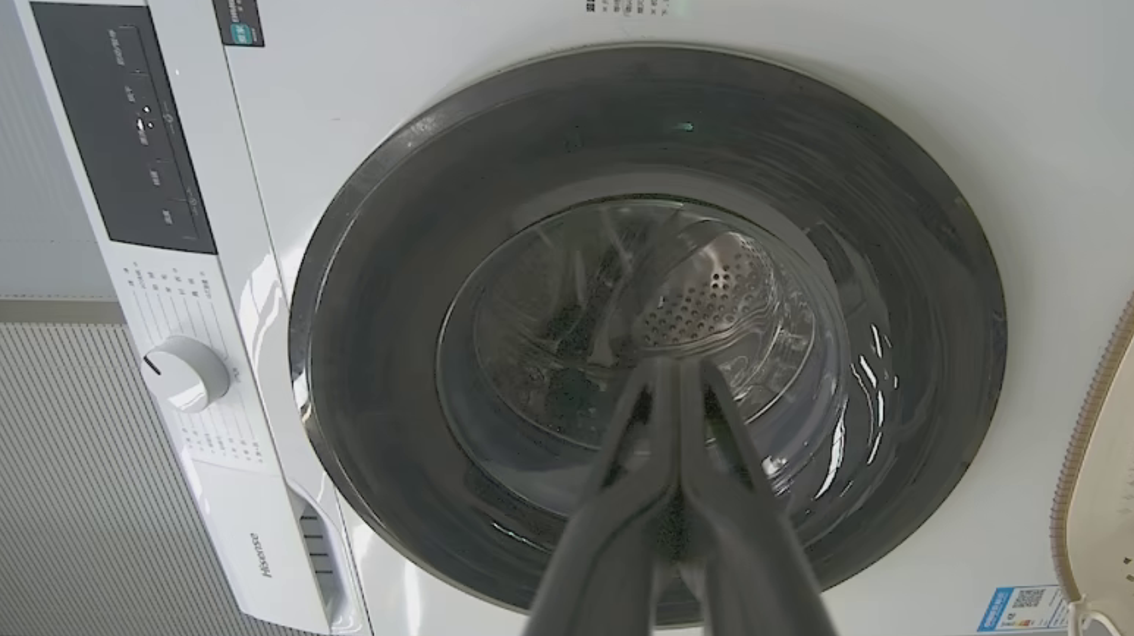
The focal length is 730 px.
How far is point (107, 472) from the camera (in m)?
1.550
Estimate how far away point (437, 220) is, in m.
0.421
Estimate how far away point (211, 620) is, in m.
1.802
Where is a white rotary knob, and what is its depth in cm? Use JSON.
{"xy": [187, 372], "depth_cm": 48.8}
